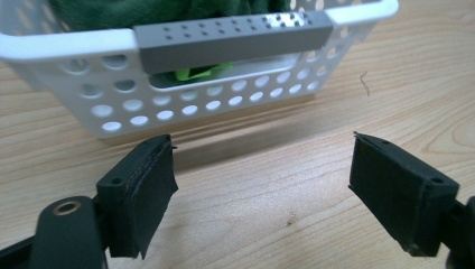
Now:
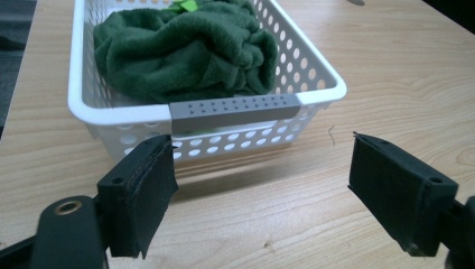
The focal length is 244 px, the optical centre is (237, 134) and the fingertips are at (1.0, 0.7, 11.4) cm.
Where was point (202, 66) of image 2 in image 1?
out of view
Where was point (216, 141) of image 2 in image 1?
[217, 93]
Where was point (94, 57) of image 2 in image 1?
out of view
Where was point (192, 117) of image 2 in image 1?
[170, 44]
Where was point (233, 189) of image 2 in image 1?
[243, 155]
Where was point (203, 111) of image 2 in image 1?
[187, 36]
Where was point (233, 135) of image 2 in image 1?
[238, 82]
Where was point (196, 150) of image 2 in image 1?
[191, 107]
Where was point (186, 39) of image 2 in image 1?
out of view
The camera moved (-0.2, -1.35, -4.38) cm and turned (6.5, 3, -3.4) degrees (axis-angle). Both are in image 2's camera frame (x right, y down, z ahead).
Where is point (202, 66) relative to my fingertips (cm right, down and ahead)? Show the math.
In image 1: out of view, so can't triangulate
Estimated depth ≈ 17.1 cm
Right of the camera = (x - centre x) × depth / focal length = (202 - 237) × 17.1 / 244 = -2.5 cm
Down from the camera = (y - centre y) × depth / focal length = (66 - 134) × 17.1 / 244 = -4.8 cm
Offset = (right, down, depth) - fingertips = (-2.5, -4.8, 17.1) - (1.0, 0.7, 11.4) = (-3.5, -5.5, 5.7) cm
Between the fingers? no
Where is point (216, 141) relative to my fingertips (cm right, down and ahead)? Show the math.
In image 1: (217, 93)
Lens distortion: small
Corrected for the turn = (217, 93) rotated by (-6.5, -3, 3.4) degrees = (206, 119)
Parallax in y = 119 - 141 = -22 px
Pixels from centre = 119 - 134 = -15 px
Depth = (focal length × move down - pixels from centre × move ahead) / parallax = (244 × (-1.35) - (-15) × (-4.38)) / (-22) = (-329.4 - 65.7) / (-22) = -395.1 / (-22) = 18.0 cm
Right of the camera = (x - centre x) × depth / focal length = (216 - 237) × 18.0 / 244 = -1.5 cm
Down from the camera = (y - centre y) × depth / focal length = (141 - 134) × 18.0 / 244 = 0.5 cm
Offset = (right, down, depth) - fingertips = (-1.5, 0.5, 18.0) - (1.0, 0.7, 11.4) = (-2.5, -0.2, 6.6) cm
Between the fingers? no
